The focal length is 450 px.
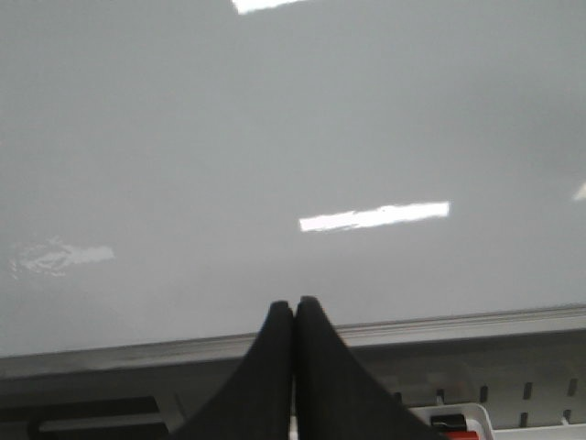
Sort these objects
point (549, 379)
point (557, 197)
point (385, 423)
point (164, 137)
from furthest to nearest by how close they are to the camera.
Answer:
point (549, 379) > point (164, 137) > point (557, 197) > point (385, 423)

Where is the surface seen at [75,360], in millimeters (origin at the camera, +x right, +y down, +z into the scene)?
(-183, 124, 374)

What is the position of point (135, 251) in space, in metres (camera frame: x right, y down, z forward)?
(-0.134, 0.034, 0.374)

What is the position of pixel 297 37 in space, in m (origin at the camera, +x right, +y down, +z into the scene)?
(0.000, -0.137, 0.357)

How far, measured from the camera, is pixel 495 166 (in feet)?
1.115

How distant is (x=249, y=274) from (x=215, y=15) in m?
0.211

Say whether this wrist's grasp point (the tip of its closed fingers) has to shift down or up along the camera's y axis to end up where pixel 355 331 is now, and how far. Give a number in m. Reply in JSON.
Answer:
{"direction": "down", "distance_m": 0.063}

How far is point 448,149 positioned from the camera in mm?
343

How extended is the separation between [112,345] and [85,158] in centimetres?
15.8

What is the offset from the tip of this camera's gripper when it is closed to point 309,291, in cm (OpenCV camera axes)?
(0.9, 3.3, 24.0)

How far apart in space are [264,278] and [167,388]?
0.520 ft

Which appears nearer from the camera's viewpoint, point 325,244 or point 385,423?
point 385,423

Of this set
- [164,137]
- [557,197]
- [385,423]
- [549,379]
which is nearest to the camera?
[385,423]

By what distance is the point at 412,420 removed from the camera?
65mm

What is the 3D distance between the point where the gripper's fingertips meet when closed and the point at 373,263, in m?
0.241

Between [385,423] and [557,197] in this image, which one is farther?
[557,197]

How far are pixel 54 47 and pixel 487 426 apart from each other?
1.679 feet

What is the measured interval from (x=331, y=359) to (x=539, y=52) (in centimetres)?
33.8

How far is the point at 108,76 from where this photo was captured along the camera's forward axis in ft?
1.235

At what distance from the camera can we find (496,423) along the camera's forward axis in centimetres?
44.9

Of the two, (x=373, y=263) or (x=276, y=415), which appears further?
(x=373, y=263)

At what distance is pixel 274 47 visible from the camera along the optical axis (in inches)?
14.15

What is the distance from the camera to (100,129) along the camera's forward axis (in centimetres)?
37.8

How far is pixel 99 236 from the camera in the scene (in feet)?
1.241

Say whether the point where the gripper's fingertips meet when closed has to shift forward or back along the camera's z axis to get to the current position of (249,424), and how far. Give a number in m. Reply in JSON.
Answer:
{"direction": "back", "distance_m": 0.053}

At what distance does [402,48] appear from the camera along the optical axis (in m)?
0.346

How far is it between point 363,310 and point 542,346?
13.9 cm
